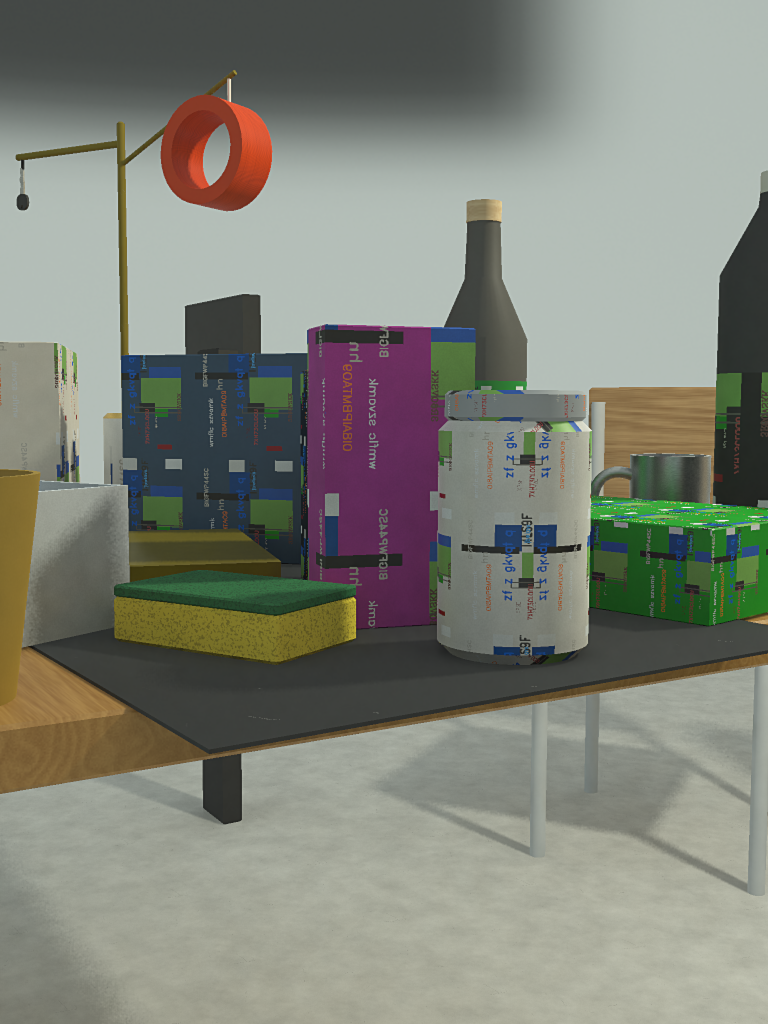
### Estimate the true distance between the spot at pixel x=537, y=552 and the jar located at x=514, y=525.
As the crow flies, the spot at pixel x=537, y=552 to the jar located at x=514, y=525 is 1.7 centimeters.

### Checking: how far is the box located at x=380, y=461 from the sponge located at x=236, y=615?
Taking depth into account, the box located at x=380, y=461 and the sponge located at x=236, y=615 are 13.1 centimeters apart.

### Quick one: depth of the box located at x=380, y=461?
The box located at x=380, y=461 appears at a camera distance of 64.0 centimeters.

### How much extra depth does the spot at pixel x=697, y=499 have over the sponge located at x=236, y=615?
The distance from the camera to the spot at pixel x=697, y=499 exceeds that to the sponge located at x=236, y=615 by 39.1 centimeters.

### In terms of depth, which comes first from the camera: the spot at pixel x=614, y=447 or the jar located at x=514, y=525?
Between the jar located at x=514, y=525 and the spot at pixel x=614, y=447, the nearer to the camera turns out to be the jar located at x=514, y=525.

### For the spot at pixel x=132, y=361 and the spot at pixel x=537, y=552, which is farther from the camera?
As for the spot at pixel x=132, y=361 and the spot at pixel x=537, y=552, the farther away is the spot at pixel x=132, y=361.

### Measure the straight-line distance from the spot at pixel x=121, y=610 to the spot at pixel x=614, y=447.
The segment joining the spot at pixel x=121, y=610 and the spot at pixel x=614, y=447 has a length of 183.3 centimeters.

